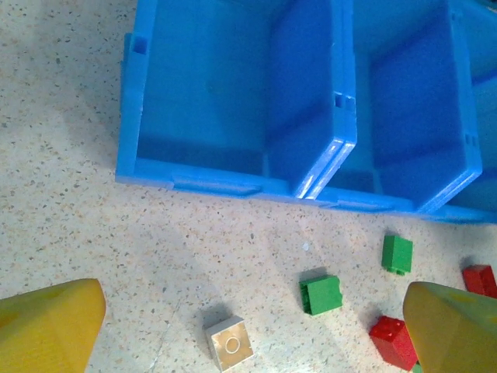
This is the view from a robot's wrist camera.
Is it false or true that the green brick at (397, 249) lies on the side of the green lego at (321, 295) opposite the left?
true

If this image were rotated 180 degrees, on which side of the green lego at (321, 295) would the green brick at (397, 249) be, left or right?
left

